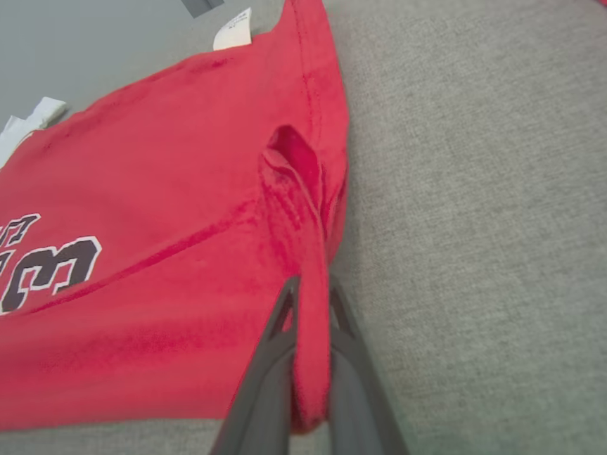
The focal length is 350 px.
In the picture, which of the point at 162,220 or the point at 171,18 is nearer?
the point at 162,220

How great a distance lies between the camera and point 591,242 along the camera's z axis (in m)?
0.103

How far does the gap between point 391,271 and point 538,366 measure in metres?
0.051

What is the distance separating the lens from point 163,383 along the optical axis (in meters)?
0.126

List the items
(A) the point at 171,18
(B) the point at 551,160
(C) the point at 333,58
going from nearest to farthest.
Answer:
1. (B) the point at 551,160
2. (C) the point at 333,58
3. (A) the point at 171,18

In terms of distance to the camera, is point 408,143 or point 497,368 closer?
point 497,368

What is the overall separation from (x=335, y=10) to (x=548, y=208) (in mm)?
175

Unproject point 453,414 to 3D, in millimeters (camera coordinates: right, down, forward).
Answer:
(43, 54, 97)

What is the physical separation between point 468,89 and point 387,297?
0.307 ft

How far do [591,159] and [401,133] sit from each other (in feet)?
0.216

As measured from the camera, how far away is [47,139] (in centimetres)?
26.1

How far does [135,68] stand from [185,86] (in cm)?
10.6

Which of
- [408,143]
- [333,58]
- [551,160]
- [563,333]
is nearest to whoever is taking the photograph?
[563,333]

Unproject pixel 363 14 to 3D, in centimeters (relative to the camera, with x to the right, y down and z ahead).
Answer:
(3.4, -12.1, 20.5)

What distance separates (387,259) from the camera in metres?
0.124

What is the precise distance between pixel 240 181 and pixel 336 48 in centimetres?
9.4

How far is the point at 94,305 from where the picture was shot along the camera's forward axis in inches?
6.11

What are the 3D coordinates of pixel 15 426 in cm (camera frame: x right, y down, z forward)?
(-13.1, 9.0, 14.8)

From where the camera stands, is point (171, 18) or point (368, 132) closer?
point (368, 132)

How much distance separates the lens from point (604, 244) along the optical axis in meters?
0.102

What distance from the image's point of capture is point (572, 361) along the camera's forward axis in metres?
0.092

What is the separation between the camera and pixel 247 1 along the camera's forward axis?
287 mm

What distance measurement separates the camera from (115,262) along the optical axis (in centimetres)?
16.4
